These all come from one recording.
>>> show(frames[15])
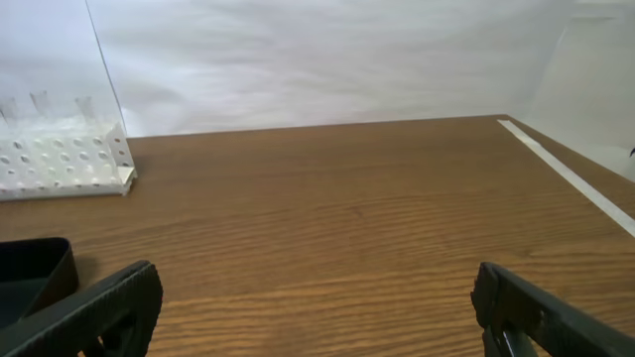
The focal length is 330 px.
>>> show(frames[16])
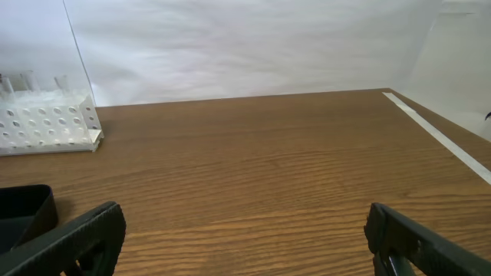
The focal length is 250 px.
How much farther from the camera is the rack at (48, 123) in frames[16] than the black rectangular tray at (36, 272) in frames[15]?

9.1 centimetres

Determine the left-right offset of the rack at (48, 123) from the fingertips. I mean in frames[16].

33.6 centimetres left

